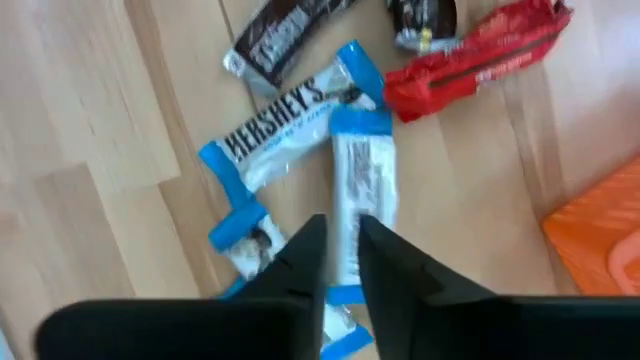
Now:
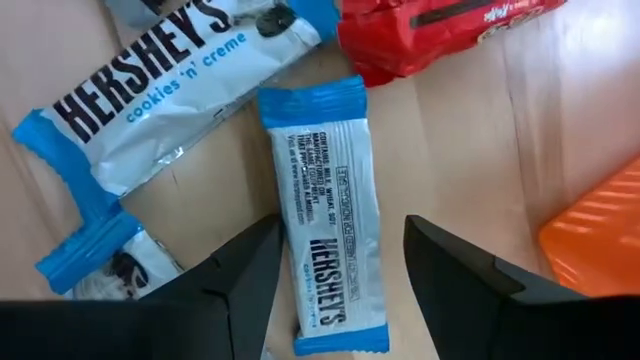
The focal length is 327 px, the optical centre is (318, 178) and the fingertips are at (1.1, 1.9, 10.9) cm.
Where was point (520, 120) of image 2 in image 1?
[521, 140]
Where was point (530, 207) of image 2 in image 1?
[536, 205]
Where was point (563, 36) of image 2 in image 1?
[549, 78]
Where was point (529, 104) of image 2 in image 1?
[528, 128]
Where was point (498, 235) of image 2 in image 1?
[509, 226]
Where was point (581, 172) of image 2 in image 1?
[575, 178]
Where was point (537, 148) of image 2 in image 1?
[537, 160]
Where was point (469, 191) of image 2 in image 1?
[486, 192]
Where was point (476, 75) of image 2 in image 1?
[484, 109]
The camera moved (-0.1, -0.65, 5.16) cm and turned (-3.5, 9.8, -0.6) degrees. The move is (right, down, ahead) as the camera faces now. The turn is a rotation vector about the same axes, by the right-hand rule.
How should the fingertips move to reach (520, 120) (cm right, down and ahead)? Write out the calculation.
Match in image 1: (521, 140)
Lens distortion: small
With the camera's turn undone = (521, 140) rotated by (3.5, -9.8, 0.6) degrees = (452, 125)
Parallax in x = 452 − 520 = -68 px
Pixels from centre = 452 − 318 = 134 px
Depth = (focal length × move right − pixels from centre × move ahead) ÷ parallax = (327 × (-0.1) − 134 × 5.16) ÷ (-68) = (-32.7 − 691.44) ÷ (-68) = -724.14 ÷ (-68) = 10.6 cm
Right of the camera = (x − centre x) × depth ÷ focal length = (520 − 318) × 10.6 ÷ 327 = 6.5 cm
Down from the camera = (y − centre y) × depth ÷ focal length = (120 − 178) × 10.6 ÷ 327 = -1.9 cm
From the fingertips = (right, down, depth) − fingertips = (6.5, -1.9, 10.6) − (1.1, 1.9, 10.9) = (5.4, -3.8, -0.3) cm
Would closing now pinch that exact spot? no
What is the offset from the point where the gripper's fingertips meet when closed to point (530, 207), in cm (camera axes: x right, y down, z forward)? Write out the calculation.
Match in image 1: (536, 205)
Lens distortion: small
With the camera's turn undone = (536, 205) rotated by (3.5, -9.8, 0.6) degrees = (462, 185)
Parallax in x = 462 − 530 = -68 px
Pixels from centre = 462 − 318 = 144 px
Depth = (focal length × move right − pixels from centre × move ahead) ÷ parallax = (327 × (-0.1) − 144 × 5.16) ÷ (-68) = (-32.7 − 743.04) ÷ (-68) = -775.74 ÷ (-68) = 11.4 cm
Right of the camera = (x − centre x) × depth ÷ focal length = (530 − 318) × 11.4 ÷ 327 = 7.4 cm
Down from the camera = (y − centre y) × depth ÷ focal length = (207 − 178) × 11.4 ÷ 327 = 1.0 cm
From the fingertips = (right, down, depth) − fingertips = (7.4, 1.0, 11.4) − (1.1, 1.9, 10.9) = (6.3, -0.9, 0.5) cm
Would closing now pinch that exact spot? no
